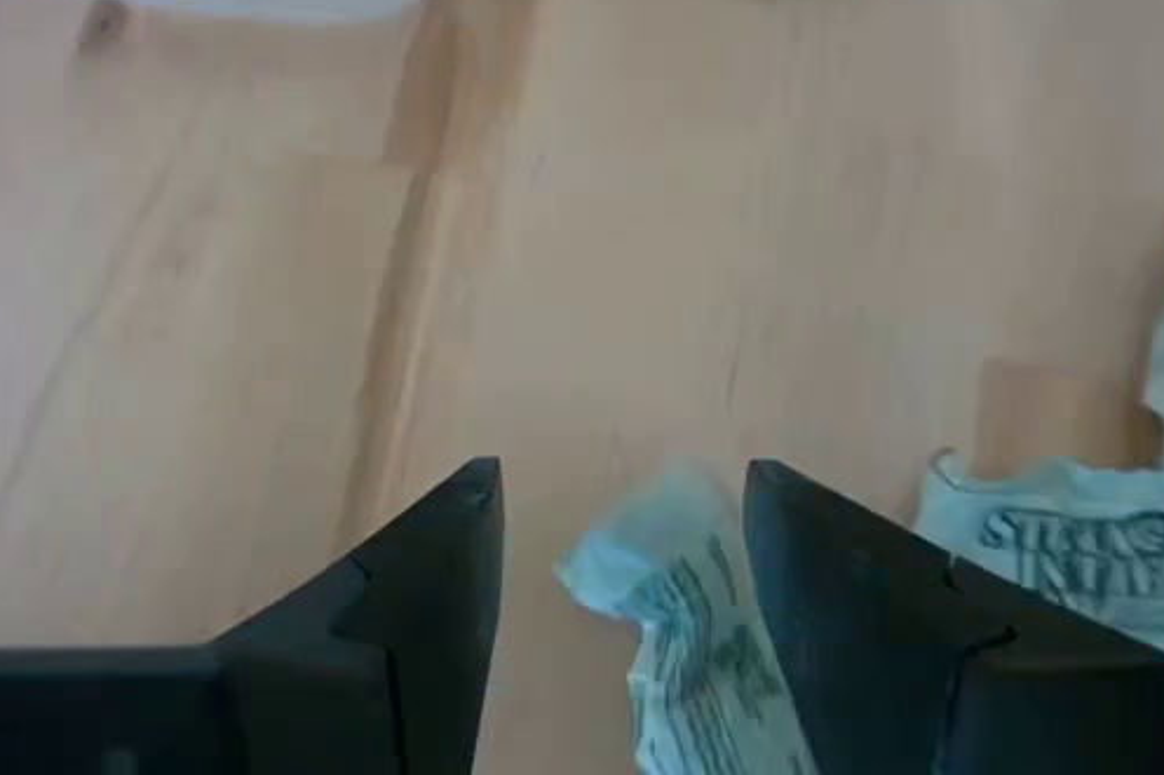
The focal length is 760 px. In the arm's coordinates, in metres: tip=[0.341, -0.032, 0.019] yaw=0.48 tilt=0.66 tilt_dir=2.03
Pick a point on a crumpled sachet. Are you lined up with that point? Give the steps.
Crumpled sachet: at (681, 611)
Where the gripper would land if lowered vertically: (619, 503)
Gap right in the image: about 0.008 m
Gap up in the image: about -0.017 m
Image right, in the arm's axes = (cos(yaw), sin(yaw)) = (cos(0.48), sin(0.48)) = (0.887, 0.462)
Image up, in the arm's axes = (-sin(yaw), cos(yaw)) = (-0.462, 0.887)
Move = gap right * image right + gap up * image up = 0.008 * (0.887, 0.462) + (-0.017) * (-0.462, 0.887) = (0.015, -0.011) m
Goal = tip + move = (0.341, -0.032) + (0.015, -0.011) = (0.356, -0.043) m
Length of the move = sqrt(0.015^2 + (-0.011)^2) = 0.019 m
Lined up (within 0.02 m)? 0.019 < 0.02, so yes
